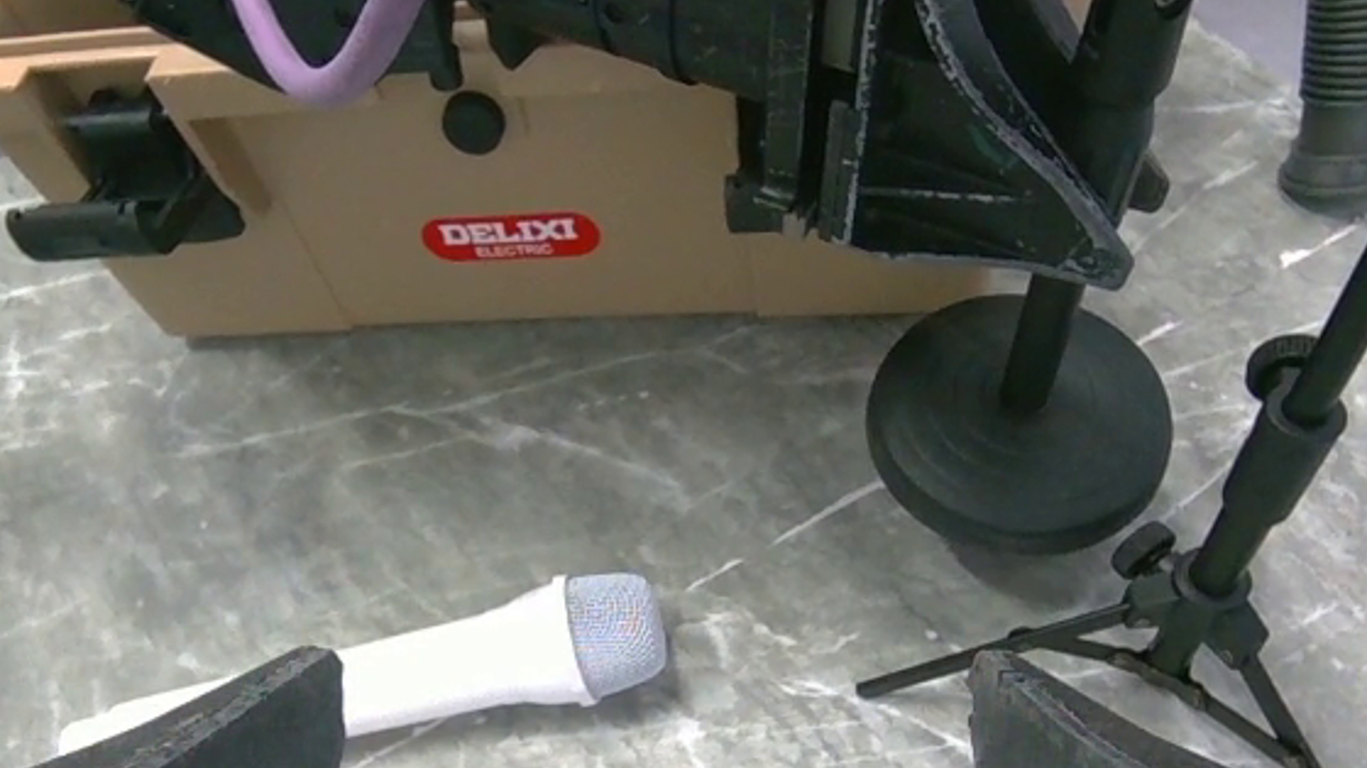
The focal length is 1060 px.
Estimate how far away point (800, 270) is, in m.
0.464
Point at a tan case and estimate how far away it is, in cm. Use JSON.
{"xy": [605, 118], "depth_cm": 39.6}
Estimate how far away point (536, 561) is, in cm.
45.1
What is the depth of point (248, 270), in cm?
48.9
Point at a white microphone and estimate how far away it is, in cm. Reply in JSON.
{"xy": [568, 644], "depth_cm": 37.7}
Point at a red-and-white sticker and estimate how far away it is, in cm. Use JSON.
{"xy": [517, 236], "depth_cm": 46.0}
